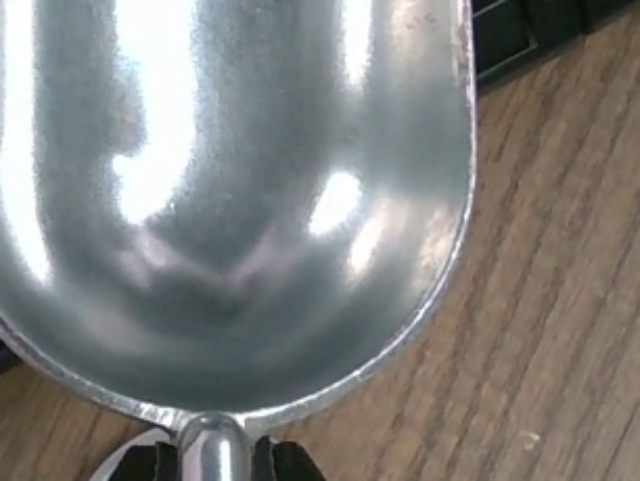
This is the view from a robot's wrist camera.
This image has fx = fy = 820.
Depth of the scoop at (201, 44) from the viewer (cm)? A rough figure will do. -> About 12 centimeters.
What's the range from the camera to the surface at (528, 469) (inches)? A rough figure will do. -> That's 10 inches.
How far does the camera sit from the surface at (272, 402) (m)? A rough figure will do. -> 0.09 meters or so.
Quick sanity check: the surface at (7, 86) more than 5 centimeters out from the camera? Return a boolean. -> true
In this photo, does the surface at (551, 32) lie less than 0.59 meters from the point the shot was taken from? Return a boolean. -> true
